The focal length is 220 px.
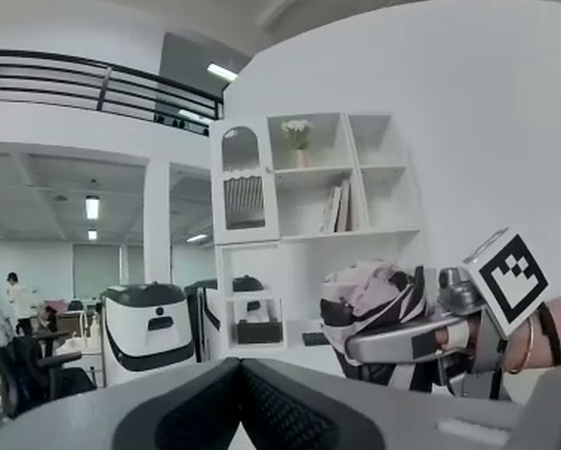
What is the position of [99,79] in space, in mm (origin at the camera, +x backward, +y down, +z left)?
(-1872, -1806, 1973)

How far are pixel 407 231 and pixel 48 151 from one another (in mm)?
2932

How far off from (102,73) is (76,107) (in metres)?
0.652

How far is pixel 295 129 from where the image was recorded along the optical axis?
3.644 ft

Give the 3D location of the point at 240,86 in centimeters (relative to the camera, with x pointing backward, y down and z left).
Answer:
(-260.6, -175.6, 43.7)

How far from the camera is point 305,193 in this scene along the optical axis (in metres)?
1.328

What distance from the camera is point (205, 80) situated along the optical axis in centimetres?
370.1

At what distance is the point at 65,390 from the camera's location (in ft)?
2.294

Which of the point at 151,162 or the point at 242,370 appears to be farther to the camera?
the point at 151,162

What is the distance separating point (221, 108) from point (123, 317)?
308.1 centimetres

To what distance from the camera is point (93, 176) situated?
2454mm

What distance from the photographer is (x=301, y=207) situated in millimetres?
1319

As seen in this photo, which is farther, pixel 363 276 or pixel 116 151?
pixel 116 151

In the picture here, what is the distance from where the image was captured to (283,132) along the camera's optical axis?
1.180 metres

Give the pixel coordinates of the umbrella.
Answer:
[378, 298]

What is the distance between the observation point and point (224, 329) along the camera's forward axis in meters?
0.927

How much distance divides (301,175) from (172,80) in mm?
2689

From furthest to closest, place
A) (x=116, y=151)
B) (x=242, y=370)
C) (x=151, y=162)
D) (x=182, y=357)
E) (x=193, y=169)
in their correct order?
1. (x=193, y=169)
2. (x=151, y=162)
3. (x=116, y=151)
4. (x=182, y=357)
5. (x=242, y=370)
